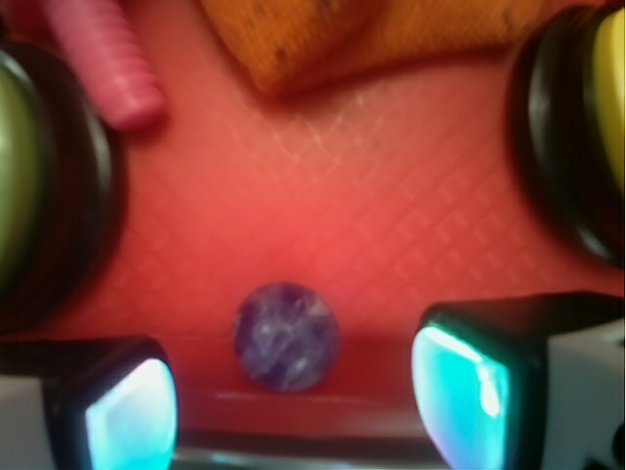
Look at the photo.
Input: As seen in the photo, which lies farther from the camera: the spot at (607, 54) or the spot at (455, 70)?
Output: The spot at (455, 70).
